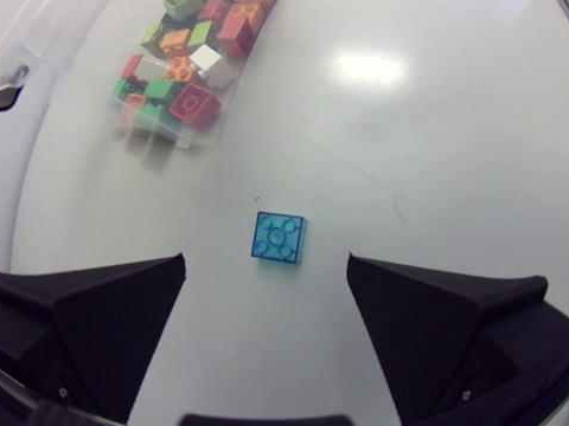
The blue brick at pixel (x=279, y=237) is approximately 0.033 meters in width.
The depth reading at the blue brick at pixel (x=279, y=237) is 0.176 meters.
